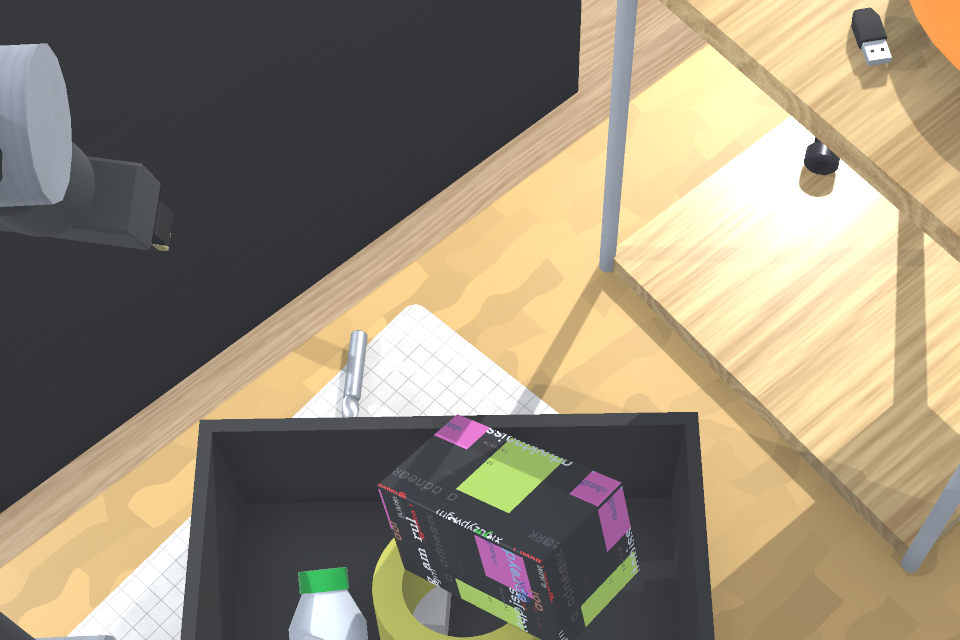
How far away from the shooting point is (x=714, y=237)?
44.50 inches

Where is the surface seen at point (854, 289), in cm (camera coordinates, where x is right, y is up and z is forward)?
(26.0, 2.1, 110.7)

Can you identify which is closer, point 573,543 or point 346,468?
point 573,543

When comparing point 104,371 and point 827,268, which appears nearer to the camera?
point 827,268

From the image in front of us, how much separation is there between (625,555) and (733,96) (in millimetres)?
455

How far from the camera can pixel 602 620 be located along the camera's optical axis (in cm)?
101.6

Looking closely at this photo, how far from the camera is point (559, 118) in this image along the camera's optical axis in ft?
6.37

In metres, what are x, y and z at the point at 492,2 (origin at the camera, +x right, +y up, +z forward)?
(0.013, 0.335, 1.680)

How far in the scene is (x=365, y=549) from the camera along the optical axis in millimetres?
1043

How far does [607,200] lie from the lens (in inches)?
41.64

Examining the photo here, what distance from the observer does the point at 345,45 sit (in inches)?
61.05

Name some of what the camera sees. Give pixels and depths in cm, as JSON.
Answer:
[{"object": "box", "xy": [511, 528], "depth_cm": 85.1}]

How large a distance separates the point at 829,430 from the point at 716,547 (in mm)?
109

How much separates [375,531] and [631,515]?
0.17 meters

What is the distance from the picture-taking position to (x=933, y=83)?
80.3cm

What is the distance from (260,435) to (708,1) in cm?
36.9

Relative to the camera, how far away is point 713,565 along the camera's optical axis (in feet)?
3.39

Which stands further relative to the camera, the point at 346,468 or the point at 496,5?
the point at 496,5
